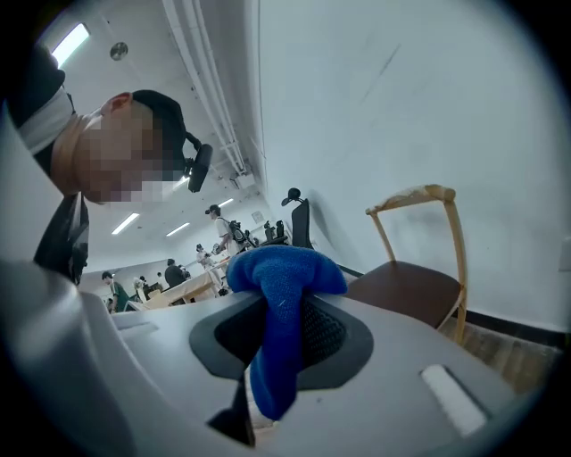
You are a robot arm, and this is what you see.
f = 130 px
does the cloth at (281,268) sit further than 40 millimeters away from the lens yes
Measure the cloth at (281,268) to pixel (398,308), straight line. No need to be exact. about 444 millimeters
Which is further off, pixel (253,304) or pixel (244,269)? pixel (244,269)
Looking at this photo, would you say pixel (316,214) is nearer to the camera than pixel (161,254)? yes
Nearer to camera: pixel (300,213), or pixel (398,308)? pixel (398,308)
